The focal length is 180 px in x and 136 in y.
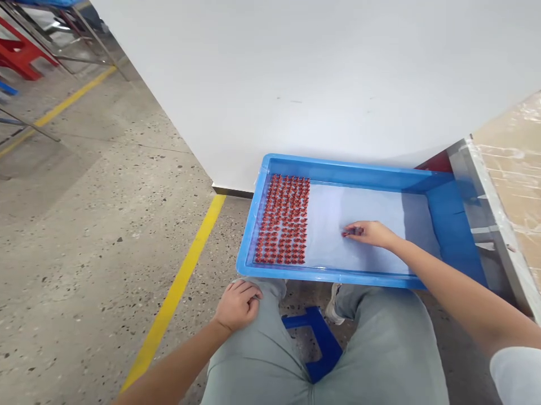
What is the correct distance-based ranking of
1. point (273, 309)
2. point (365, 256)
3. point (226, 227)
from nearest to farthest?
point (273, 309)
point (365, 256)
point (226, 227)

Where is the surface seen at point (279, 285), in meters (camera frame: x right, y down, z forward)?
(0.041, 0.495, 0.769)

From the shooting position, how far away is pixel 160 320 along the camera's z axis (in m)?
0.905

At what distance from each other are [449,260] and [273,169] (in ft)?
2.147

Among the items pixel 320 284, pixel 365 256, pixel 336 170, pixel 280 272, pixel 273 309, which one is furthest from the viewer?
pixel 320 284

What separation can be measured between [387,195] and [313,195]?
0.264m

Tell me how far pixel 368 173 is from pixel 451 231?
34.3 cm

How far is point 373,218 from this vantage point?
545 millimetres

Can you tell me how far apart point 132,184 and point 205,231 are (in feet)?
2.251

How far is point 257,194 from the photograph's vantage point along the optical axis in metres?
0.456

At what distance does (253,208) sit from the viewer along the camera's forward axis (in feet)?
1.441

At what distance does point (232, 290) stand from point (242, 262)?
0.121m

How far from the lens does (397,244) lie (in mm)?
385

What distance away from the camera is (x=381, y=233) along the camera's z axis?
0.404 m

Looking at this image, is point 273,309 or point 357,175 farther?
point 357,175

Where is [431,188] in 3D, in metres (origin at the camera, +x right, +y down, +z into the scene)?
(0.547, -0.063, 0.560)

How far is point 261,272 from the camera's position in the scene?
14.15 inches

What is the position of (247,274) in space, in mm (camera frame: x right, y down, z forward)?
(-48, 194, 359)

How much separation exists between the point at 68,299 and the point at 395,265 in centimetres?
157.9

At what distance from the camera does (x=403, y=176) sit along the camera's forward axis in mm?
539

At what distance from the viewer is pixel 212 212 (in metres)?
1.106

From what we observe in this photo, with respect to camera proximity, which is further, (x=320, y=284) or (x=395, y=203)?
(x=320, y=284)

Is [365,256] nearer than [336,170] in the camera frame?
Yes
